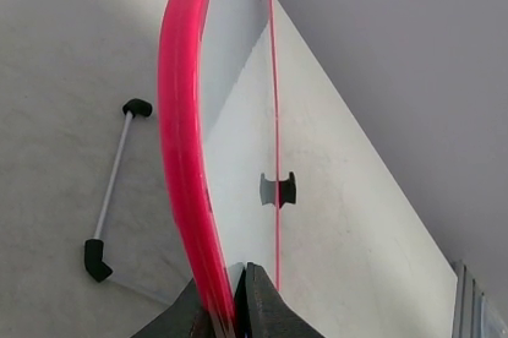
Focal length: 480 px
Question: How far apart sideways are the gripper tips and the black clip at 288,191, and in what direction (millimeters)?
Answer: Right 52 millimeters.

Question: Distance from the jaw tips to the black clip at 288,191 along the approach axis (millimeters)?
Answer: About 235 millimeters.

